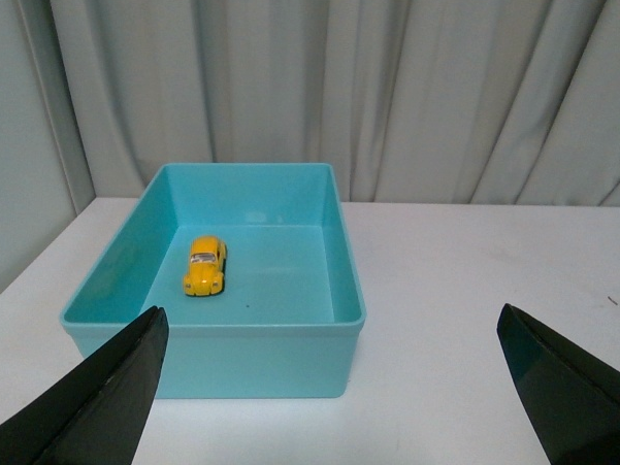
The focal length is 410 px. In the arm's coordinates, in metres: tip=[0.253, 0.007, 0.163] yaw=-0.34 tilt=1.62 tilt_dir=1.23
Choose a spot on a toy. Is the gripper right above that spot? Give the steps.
Toy: pixel (205, 265)
Where the gripper would land: below the picture
Error right in the picture ≈ -0.102 m
Error up in the picture ≈ 0.320 m
Picture right, in the arm's axes = (cos(yaw), sin(yaw)) = (cos(-0.34), sin(-0.34)) = (0.943, -0.333)
Picture up, in the arm's axes = (-sin(yaw), cos(yaw)) = (0.333, 0.943)
Move = error right × picture right + error up × picture up = -0.102 × (0.943, -0.333) + 0.320 × (0.333, 0.943) = (0.010, 0.336) m
Target = tip + move = (0.253, 0.007) + (0.010, 0.336) = (0.263, 0.343) m
Distance to move = √(0.010² + 0.336²) = 0.336 m
Lined up (within 0.02 m)? 0.336 ≥ 0.02, so no
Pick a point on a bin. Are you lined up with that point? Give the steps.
Bin: pixel (348, 279)
Where the gripper would land: below the picture
Error right in the picture ≈ 0.045 m
Error up in the picture ≈ 0.220 m
Picture right, in the arm's axes = (cos(yaw), sin(yaw)) = (cos(-0.34), sin(-0.34)) = (0.943, -0.333)
Picture up, in the arm's axes = (-sin(yaw), cos(yaw)) = (0.333, 0.943)
Move = error right × picture right + error up × picture up = 0.045 × (0.943, -0.333) + 0.220 × (0.333, 0.943) = (0.116, 0.192) m
Target = tip + move = (0.253, 0.007) + (0.116, 0.192) = (0.369, 0.199) m
Distance to move = √(0.116² + 0.192²) = 0.224 m
Lined up (within 0.02 m)? 0.224 ≥ 0.02, so no
